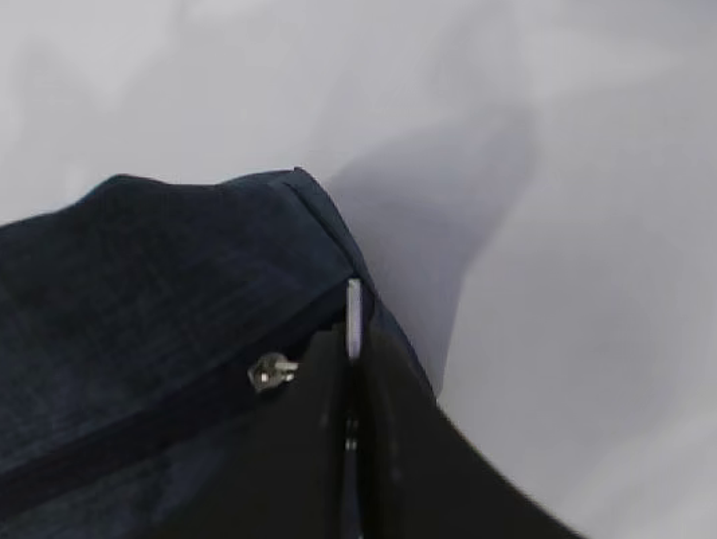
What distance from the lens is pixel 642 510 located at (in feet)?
0.882

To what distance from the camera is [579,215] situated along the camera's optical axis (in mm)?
294

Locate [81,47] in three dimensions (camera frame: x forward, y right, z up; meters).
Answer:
(0.418, -0.178, 0.142)

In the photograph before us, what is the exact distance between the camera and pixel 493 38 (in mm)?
322

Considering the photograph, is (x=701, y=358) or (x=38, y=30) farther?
(x=38, y=30)

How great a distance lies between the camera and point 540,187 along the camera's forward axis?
302 mm

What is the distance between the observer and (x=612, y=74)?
0.981ft

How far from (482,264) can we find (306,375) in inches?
8.55

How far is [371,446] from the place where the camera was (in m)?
0.092

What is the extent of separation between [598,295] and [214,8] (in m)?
0.270

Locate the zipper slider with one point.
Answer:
(273, 368)

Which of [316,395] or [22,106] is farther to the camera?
[22,106]

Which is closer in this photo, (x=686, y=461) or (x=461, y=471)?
(x=461, y=471)

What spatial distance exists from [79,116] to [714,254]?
0.359m

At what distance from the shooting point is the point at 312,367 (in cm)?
10.1

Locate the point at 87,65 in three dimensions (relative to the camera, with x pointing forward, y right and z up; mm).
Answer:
(413, -171, 129)

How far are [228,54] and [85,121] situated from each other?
0.105m

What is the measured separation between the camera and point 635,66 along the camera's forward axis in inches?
11.66
